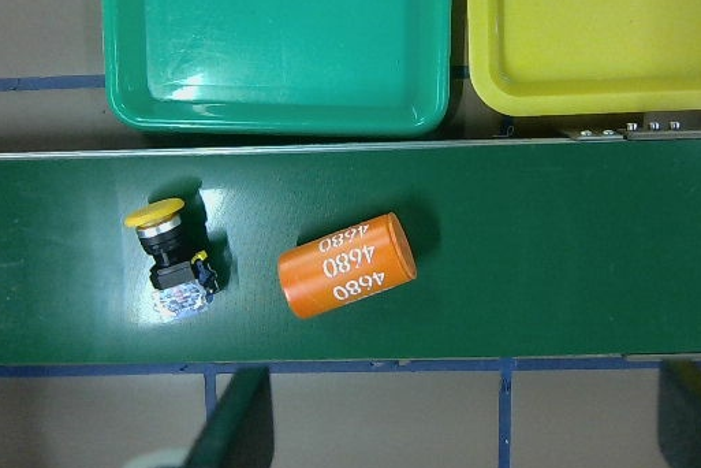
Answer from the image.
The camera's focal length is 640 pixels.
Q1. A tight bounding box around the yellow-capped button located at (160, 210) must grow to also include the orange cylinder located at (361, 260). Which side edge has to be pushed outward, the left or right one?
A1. right

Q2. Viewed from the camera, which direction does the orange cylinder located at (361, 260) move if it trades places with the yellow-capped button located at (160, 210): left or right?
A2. left

